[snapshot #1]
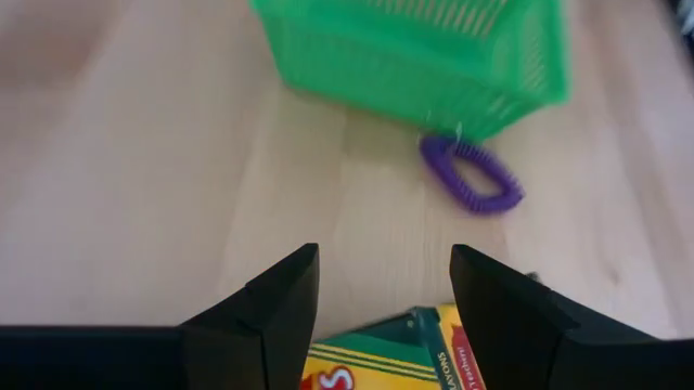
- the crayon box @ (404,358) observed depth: 0.144 m
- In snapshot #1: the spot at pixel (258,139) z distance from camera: 0.193 m
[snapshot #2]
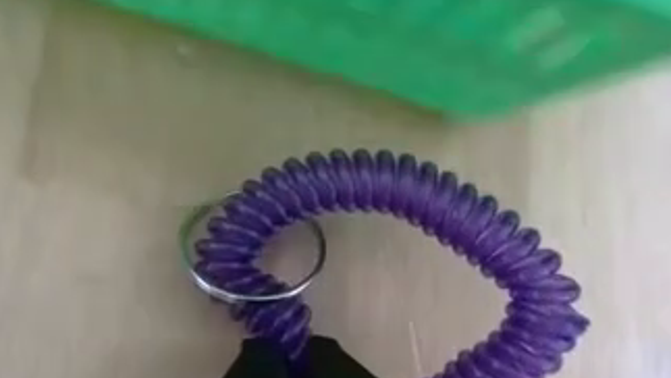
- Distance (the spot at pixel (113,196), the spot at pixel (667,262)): 0.108 m
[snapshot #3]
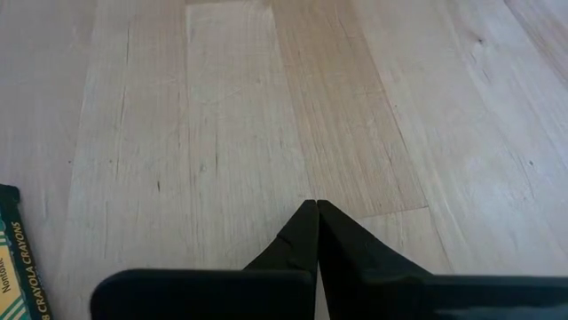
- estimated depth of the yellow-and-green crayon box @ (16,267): 0.106 m
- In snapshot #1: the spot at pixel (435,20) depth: 0.264 m
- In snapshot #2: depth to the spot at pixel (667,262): 0.144 m
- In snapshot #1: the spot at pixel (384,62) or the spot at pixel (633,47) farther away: The spot at pixel (633,47)
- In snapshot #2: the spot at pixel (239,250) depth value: 0.106 m
